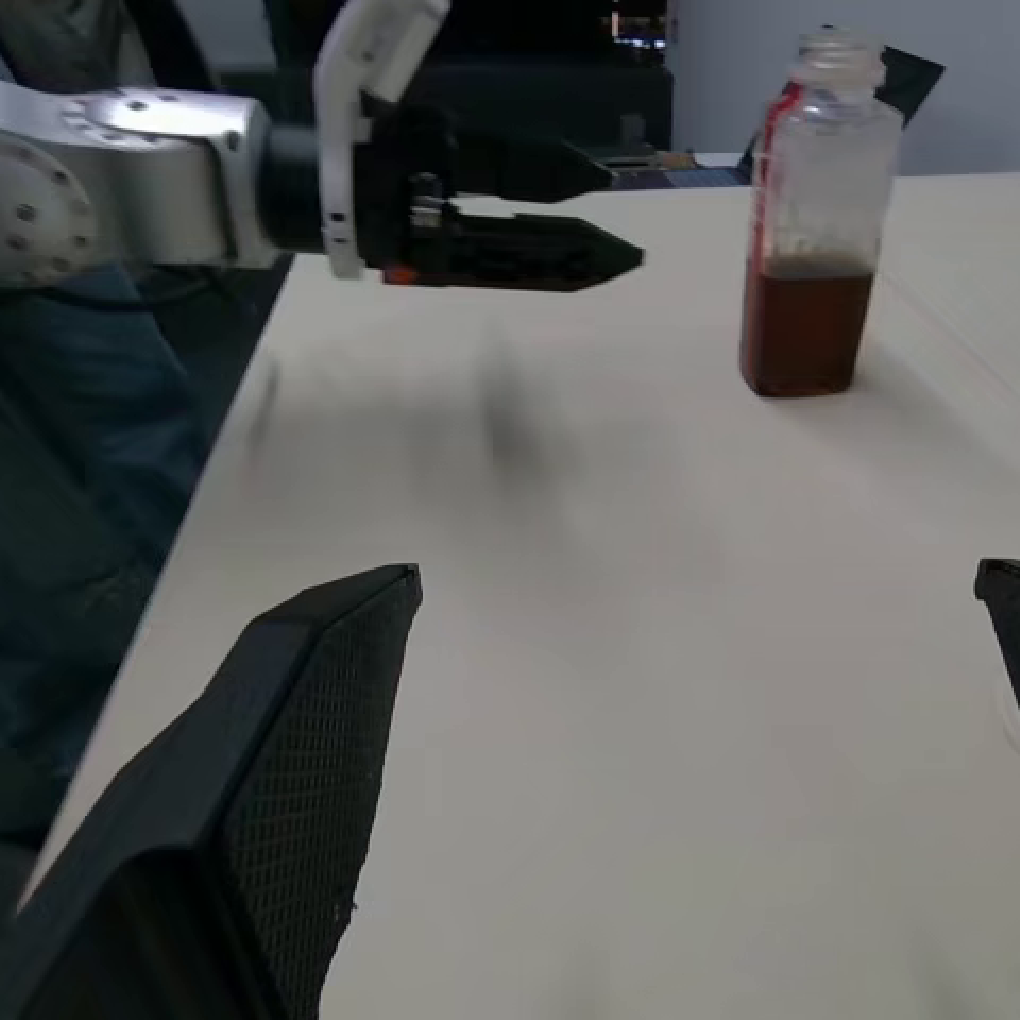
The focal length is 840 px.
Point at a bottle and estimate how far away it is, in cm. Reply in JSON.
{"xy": [829, 139], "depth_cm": 36.5}
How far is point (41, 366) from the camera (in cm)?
76.4
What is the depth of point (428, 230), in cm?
32.0
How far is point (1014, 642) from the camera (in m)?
0.096
